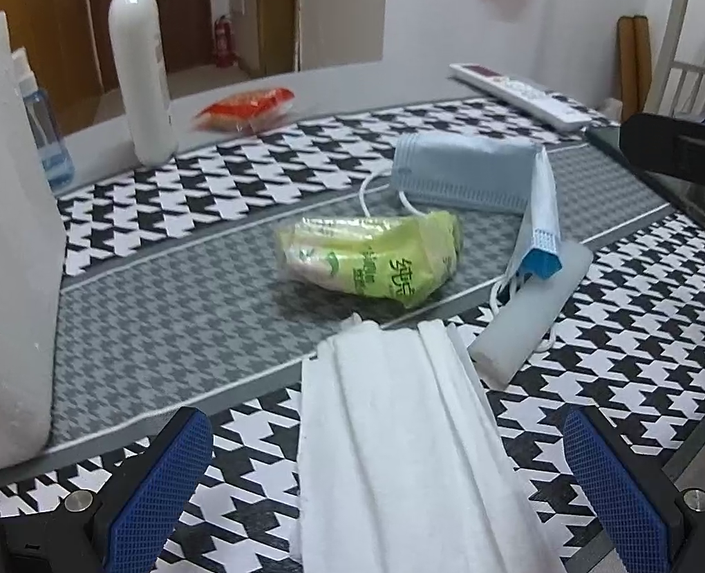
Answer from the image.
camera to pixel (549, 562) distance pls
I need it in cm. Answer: 10.8
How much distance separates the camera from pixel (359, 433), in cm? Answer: 13.8
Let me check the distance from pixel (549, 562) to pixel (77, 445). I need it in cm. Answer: 18.7
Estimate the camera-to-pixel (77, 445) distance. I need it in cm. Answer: 14.4
